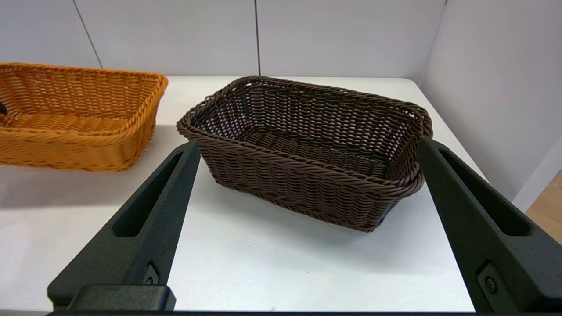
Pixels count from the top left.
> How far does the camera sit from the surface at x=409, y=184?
The depth is 0.237m.
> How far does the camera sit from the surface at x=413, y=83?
The depth is 0.611m.
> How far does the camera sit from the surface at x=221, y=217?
The depth is 0.326m.
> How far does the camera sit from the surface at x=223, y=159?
The depth is 0.313m.
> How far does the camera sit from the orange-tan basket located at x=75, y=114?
The depth is 0.495m.
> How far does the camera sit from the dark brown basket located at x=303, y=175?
The depth is 0.273m.
